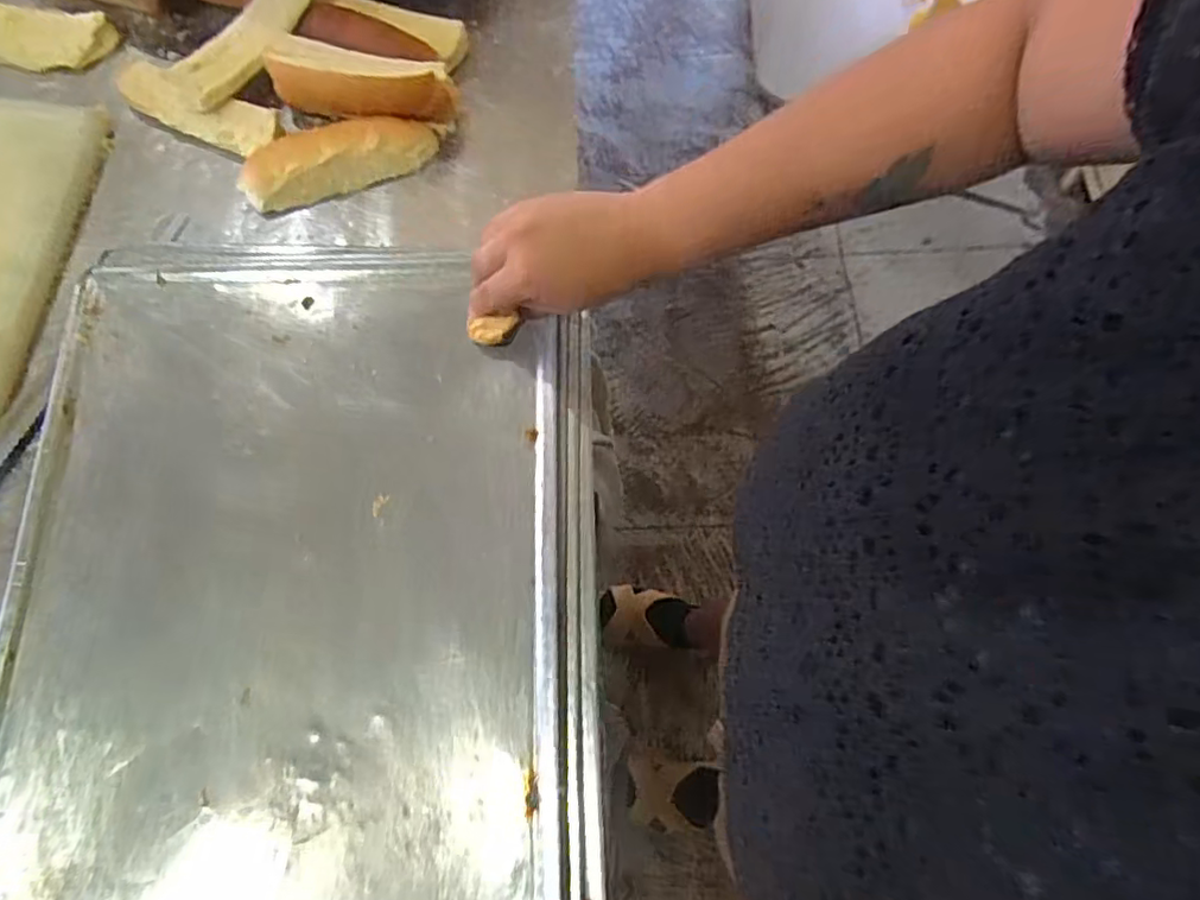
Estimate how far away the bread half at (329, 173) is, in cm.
55.1
